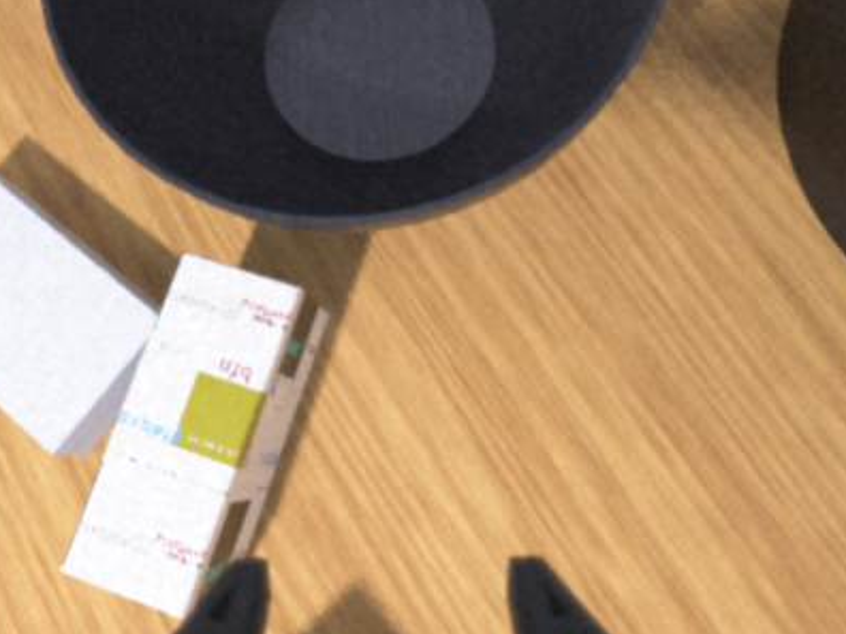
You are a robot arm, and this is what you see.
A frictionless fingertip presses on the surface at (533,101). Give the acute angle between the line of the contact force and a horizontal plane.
roughly 38°

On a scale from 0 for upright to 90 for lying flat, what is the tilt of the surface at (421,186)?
roughly 38°

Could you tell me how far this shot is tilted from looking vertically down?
roughly 10°

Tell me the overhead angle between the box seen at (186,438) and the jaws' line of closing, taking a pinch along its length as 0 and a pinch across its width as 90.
roughly 71°

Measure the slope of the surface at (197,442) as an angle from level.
roughly 0°

